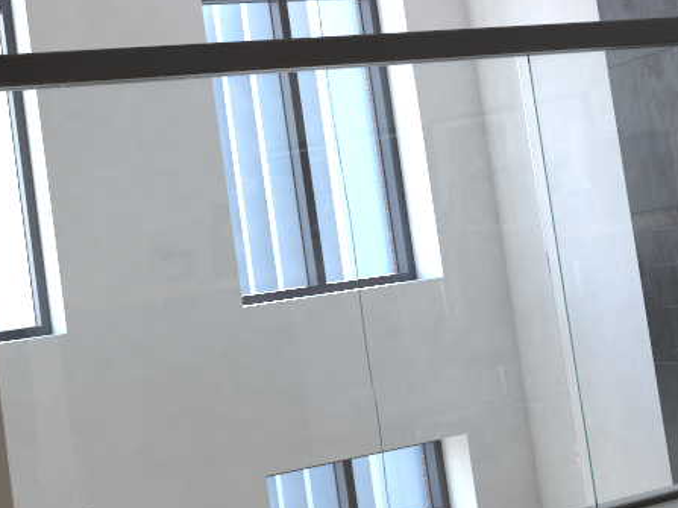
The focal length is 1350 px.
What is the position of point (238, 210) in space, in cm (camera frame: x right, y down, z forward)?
(-16, -7, 220)

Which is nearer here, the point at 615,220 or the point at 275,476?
the point at 275,476

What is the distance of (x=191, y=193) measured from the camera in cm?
217

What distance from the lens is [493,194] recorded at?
7.87 ft

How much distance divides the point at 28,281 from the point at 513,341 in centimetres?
86

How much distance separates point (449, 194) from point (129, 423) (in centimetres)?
69

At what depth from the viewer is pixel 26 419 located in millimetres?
2037

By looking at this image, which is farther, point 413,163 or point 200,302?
point 413,163

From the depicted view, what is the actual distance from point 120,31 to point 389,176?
5.40 metres

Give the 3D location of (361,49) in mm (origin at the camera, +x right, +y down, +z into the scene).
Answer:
(39, -351, 2287)

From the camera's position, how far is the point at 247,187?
7.25 feet

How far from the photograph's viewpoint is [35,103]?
207 centimetres

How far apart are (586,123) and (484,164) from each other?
0.79ft

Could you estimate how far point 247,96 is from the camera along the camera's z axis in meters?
2.22

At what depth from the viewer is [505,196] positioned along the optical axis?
241cm

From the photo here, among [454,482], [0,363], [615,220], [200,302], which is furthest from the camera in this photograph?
[615,220]

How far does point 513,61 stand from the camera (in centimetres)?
244

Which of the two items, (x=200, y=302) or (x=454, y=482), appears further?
(x=454, y=482)

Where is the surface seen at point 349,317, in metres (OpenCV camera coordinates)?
(0.02, 0.11, 2.27)

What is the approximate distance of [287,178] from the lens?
2239 millimetres

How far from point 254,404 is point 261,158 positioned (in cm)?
40

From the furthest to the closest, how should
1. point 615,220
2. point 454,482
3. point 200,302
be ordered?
point 615,220 > point 454,482 > point 200,302

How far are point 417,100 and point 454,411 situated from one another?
54 centimetres
